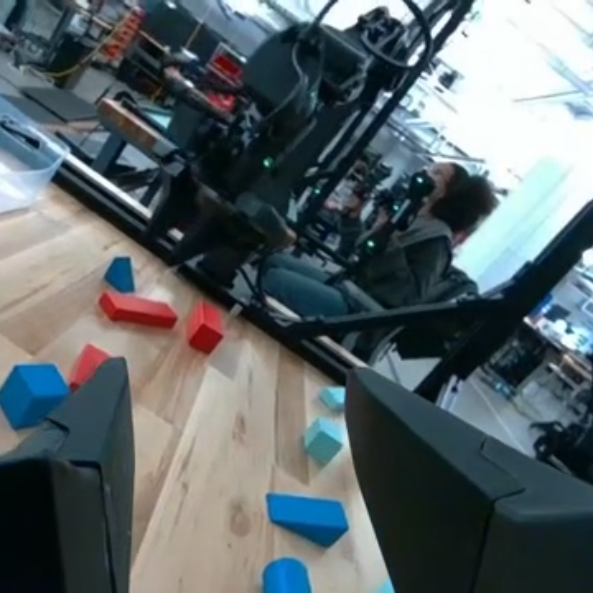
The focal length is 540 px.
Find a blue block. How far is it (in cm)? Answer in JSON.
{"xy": [35, 389], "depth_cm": 33.3}
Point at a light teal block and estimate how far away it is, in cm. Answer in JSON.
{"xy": [323, 435], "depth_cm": 54.7}
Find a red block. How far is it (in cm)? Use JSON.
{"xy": [126, 307], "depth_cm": 53.8}
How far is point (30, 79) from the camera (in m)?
4.161
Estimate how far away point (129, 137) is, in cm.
169.0
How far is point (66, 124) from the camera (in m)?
3.558
